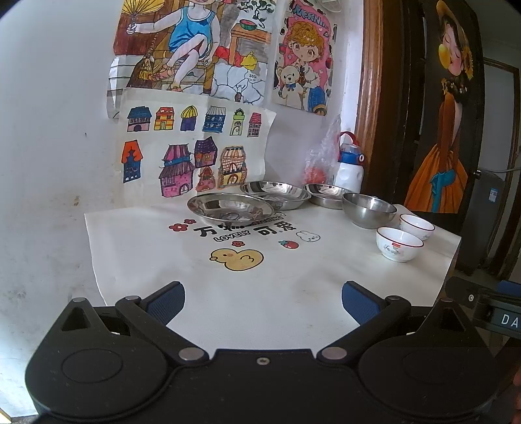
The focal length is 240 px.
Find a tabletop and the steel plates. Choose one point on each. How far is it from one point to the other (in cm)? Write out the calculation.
Tabletop: at (326, 271), depth ≈ 32.1 cm
Steel plates: at (230, 207), depth ≈ 48.7 cm
Difference across the image ≈ 18.0 cm
Depth difference = 48.7 − 32.1 = 16.6 cm
Straight-line distance = √(difference across the image² + depth difference²) = √(18.0² + 16.6²) = 24.5 cm
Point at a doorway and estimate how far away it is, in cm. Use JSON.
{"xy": [391, 98], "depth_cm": 72.2}
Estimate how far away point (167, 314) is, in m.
0.110
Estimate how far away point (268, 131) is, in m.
0.610
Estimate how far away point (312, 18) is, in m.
0.538
